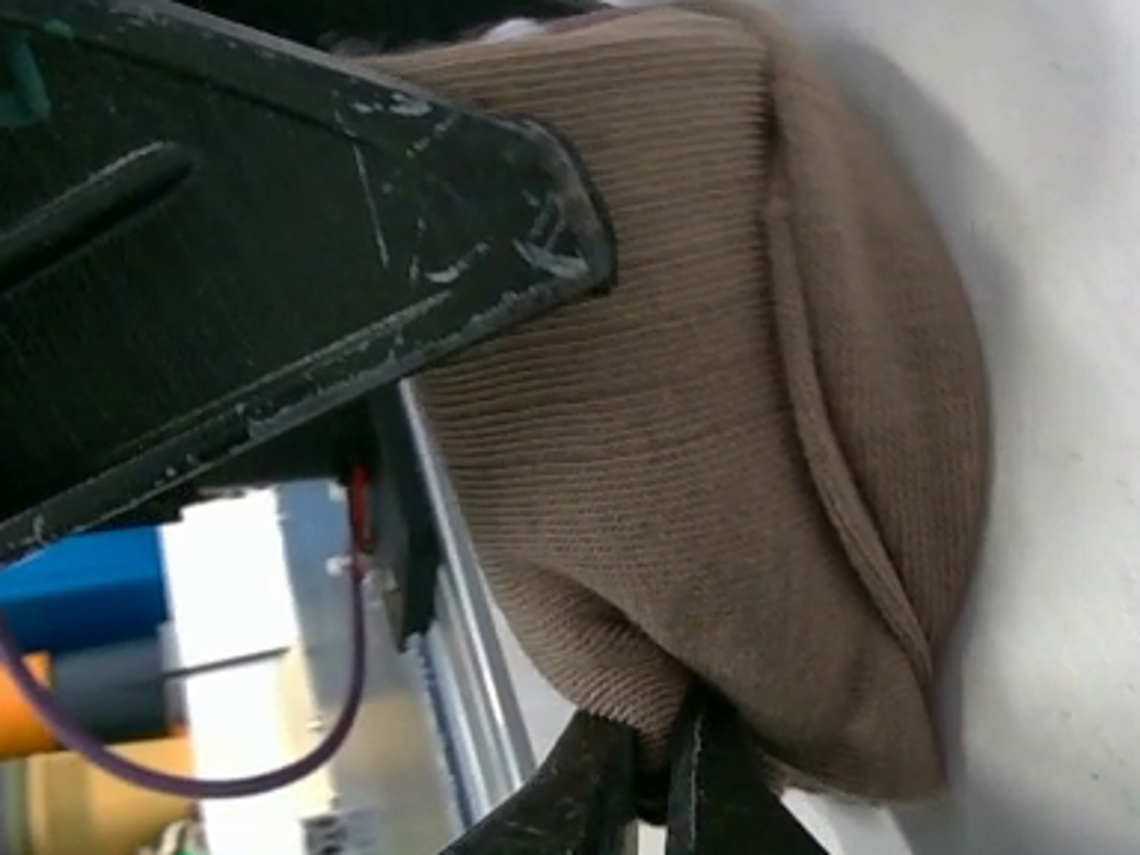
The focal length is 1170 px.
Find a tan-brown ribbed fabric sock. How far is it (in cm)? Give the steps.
Position in the image: (722, 464)
Endpoints: (649, 8), (752, 725)
Apparent span = √((752 - 649)² + (725 - 8)²) = 724 px
Physical span ≈ 7.5 cm
Distance from the camera = focal length × physical span / apparent span = 1170 × 7.5 / 724 = 12.1 cm
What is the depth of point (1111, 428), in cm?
10.0
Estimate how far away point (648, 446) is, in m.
0.117
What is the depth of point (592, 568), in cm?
12.1
